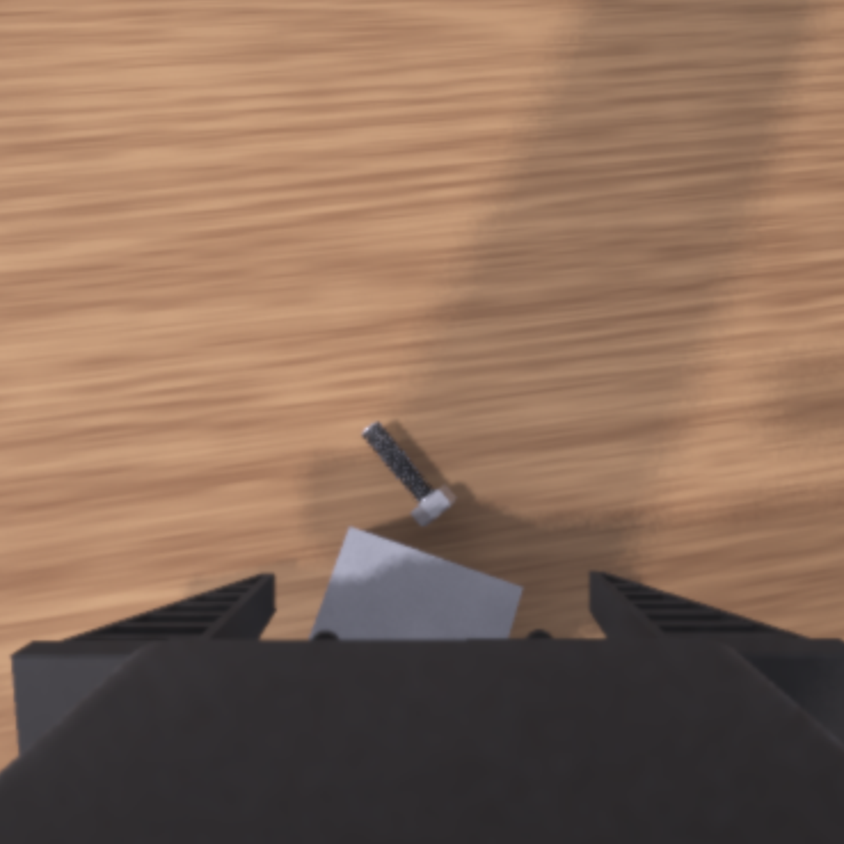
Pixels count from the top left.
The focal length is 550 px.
- the bolt located at (408, 474) alignment move from the tool axis: Left by 7 millimeters, up by 25 millimeters.
- pixel (314, 305) side-to-side offset relative to the gripper: Left by 40 millimeters.
- gripper lateral delta to pixel (744, 518): Right by 106 millimeters.
- tip-to-pixel (273, 444) offset: Left by 51 millimeters, up by 34 millimeters, forward by 40 millimeters.
